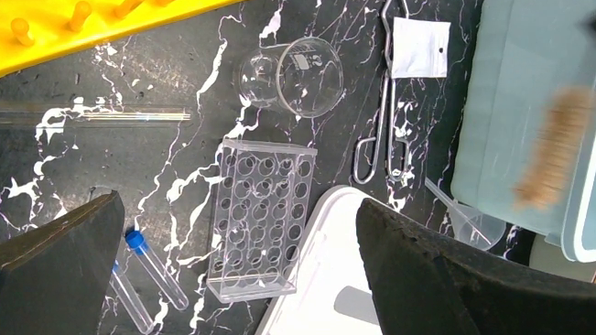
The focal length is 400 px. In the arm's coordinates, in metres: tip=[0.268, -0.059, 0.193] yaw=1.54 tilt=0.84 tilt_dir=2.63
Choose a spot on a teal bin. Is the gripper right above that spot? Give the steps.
Teal bin: pixel (542, 52)
Where the gripper would land: (135, 147)
Gap right in the image ≈ 0.372 m
Gap up in the image ≈ 0.081 m
Image right, in the arm's axes = (cos(yaw), sin(yaw)) = (cos(1.54), sin(1.54)) = (0.031, 1.000)
Image up, in the arm's axes = (-sin(yaw), cos(yaw)) = (-1.000, 0.031)
Move = gap right × image right + gap up × image up = 0.372 × (0.031, 1.000) + 0.081 × (-1.000, 0.031) = (-0.069, 0.375) m
Target = tip + move = (0.268, -0.059) + (-0.069, 0.375) = (0.199, 0.316) m
Length of the move = √((-0.069)² + 0.375²) = 0.381 m
Lined up (within 0.02 m)? 0.381 ≥ 0.02, so no
